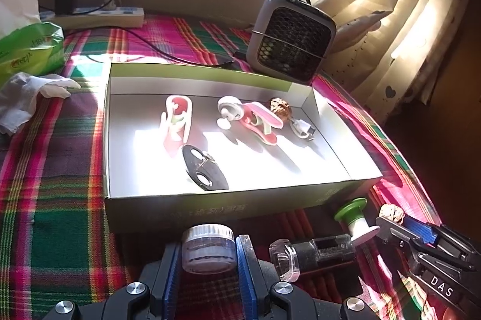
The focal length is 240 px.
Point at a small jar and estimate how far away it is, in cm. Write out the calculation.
Location: (209, 247)
Endpoints: (182, 249), (236, 249)
Span in pixels = 236 - 182 = 54 px
Physical span ≈ 2.6 cm
Depth = focal length × physical span / span in pixels = 240 × 2.6 / 54 = 11.6 cm
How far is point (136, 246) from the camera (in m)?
0.130
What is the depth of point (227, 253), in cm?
10.8
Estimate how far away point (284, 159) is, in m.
0.213
